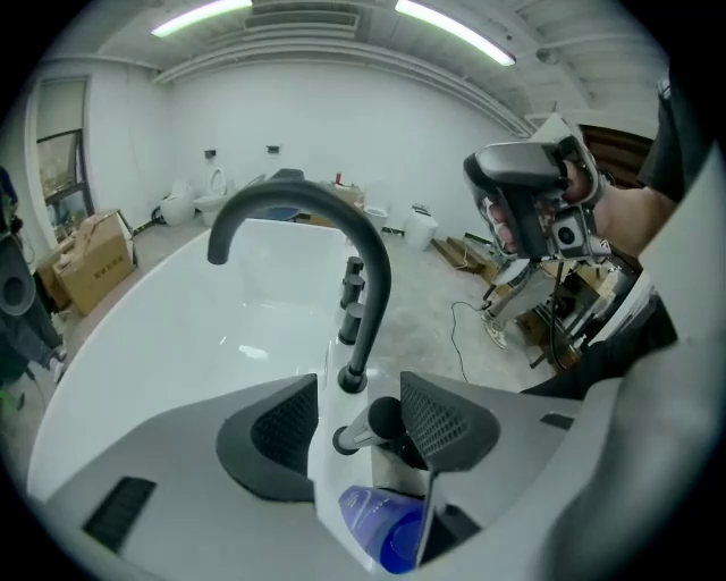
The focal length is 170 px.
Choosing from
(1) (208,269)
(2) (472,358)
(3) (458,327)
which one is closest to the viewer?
(1) (208,269)

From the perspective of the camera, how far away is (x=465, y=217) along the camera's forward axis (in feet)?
8.94

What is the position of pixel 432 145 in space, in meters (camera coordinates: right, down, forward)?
(1.156, -2.240, 1.988)

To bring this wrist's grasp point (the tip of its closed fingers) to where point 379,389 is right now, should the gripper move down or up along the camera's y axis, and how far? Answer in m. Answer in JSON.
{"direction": "down", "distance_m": 0.473}

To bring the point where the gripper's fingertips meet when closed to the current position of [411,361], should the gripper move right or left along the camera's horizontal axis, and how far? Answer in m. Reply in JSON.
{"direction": "right", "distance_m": 0.341}

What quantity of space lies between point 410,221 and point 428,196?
563mm

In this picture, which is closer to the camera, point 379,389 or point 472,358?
point 379,389

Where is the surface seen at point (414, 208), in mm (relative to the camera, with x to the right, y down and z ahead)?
(970, -1423, 2603)

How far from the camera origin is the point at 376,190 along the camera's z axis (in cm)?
224.6

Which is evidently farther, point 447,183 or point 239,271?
point 447,183

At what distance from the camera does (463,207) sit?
2.61 metres

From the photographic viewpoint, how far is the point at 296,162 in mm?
2077

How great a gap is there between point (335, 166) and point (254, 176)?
1264 millimetres

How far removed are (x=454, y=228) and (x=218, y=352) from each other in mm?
3663

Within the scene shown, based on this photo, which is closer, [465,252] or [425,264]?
[425,264]

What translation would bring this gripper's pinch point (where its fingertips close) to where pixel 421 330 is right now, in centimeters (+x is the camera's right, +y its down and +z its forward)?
(48.9, 23.8, 113.6)

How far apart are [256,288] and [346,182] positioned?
223.1 cm

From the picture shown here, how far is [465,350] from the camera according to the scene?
1.17 m

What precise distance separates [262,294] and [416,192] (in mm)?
2720

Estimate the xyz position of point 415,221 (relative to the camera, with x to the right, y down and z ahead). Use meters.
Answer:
(0.895, -1.080, 2.397)

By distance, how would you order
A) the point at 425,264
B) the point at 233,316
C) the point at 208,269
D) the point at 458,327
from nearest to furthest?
1. the point at 208,269
2. the point at 233,316
3. the point at 458,327
4. the point at 425,264

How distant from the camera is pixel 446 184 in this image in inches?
93.13

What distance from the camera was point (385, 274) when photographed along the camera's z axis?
0.16 meters

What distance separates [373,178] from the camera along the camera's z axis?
7.582 feet

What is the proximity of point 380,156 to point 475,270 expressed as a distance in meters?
2.24

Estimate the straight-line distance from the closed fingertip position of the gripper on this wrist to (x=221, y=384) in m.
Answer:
0.81

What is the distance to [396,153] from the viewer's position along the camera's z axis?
6.822ft
